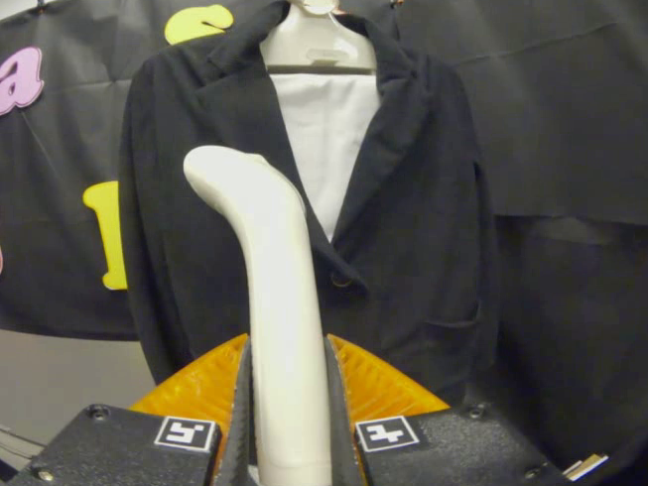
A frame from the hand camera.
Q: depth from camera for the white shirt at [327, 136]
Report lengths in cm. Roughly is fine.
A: Roughly 30 centimeters.
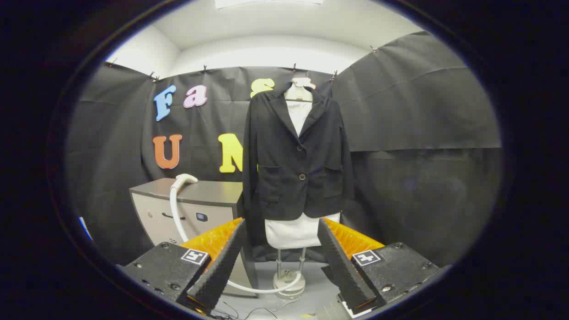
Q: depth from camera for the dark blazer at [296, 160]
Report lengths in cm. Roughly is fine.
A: Roughly 48 centimeters.
